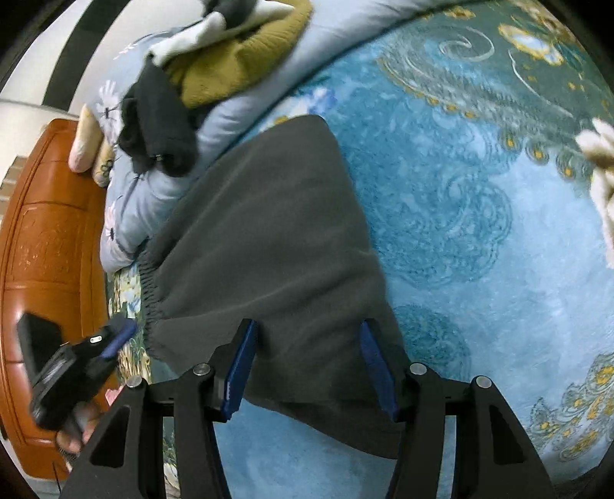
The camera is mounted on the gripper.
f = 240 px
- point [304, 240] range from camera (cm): 12.9
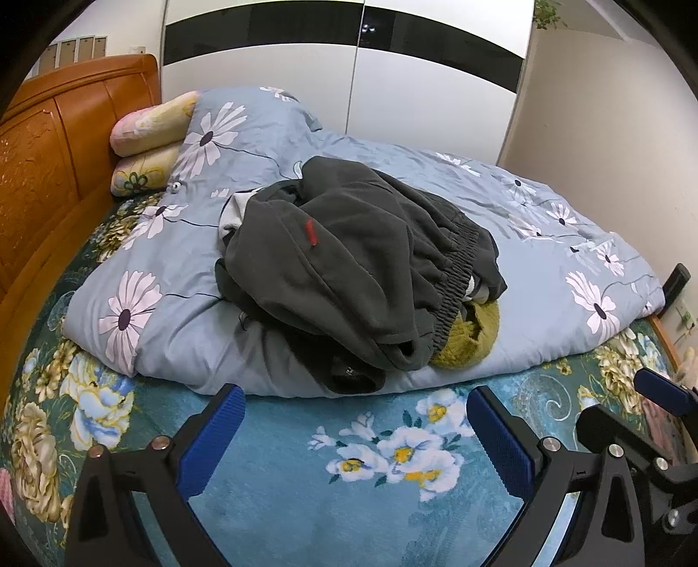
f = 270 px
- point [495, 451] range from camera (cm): 8.0
